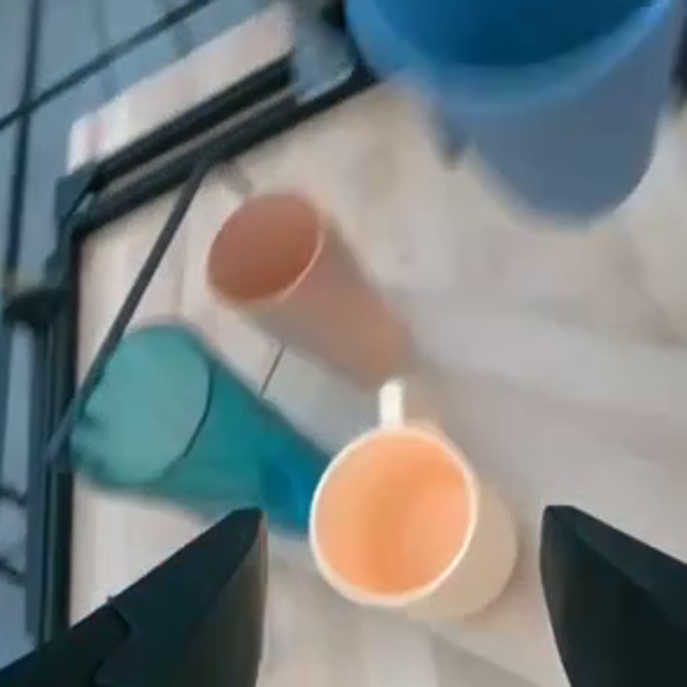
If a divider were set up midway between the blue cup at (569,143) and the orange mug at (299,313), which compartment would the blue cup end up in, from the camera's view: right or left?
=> right
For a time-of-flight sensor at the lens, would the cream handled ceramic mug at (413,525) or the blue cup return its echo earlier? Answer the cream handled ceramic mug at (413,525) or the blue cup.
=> the blue cup
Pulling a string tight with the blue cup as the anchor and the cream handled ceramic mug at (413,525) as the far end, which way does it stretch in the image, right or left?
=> left
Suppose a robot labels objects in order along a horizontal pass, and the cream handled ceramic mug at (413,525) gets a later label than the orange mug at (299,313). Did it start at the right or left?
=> left
